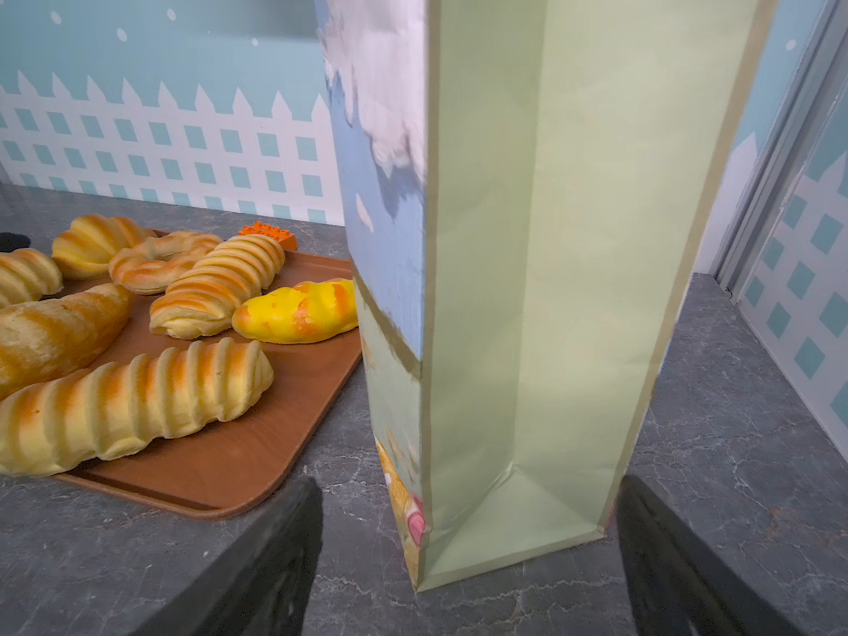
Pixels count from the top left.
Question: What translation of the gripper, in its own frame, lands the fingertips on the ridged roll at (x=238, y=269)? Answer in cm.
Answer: Left 21.5 cm; down 5.2 cm; forward 26.4 cm

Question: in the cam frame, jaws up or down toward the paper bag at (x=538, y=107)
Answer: Up

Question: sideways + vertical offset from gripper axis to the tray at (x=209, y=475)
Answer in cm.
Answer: Left 15.8 cm; down 10.9 cm

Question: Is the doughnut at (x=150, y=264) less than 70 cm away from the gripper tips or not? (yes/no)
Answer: Yes

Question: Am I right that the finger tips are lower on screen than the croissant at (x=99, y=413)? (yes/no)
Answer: Yes

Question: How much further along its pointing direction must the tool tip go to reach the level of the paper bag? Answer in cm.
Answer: Approx. 6.5 cm

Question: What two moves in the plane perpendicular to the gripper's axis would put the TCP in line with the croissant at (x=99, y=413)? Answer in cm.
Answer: Left 21.0 cm; down 6.6 cm

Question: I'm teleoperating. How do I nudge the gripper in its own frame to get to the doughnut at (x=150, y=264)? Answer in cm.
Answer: Left 31.4 cm; down 5.5 cm; forward 28.3 cm

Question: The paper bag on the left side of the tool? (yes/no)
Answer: No

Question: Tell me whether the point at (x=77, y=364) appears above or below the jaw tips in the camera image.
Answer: Above

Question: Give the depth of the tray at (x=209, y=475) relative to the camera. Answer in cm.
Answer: Approx. 22.7 cm

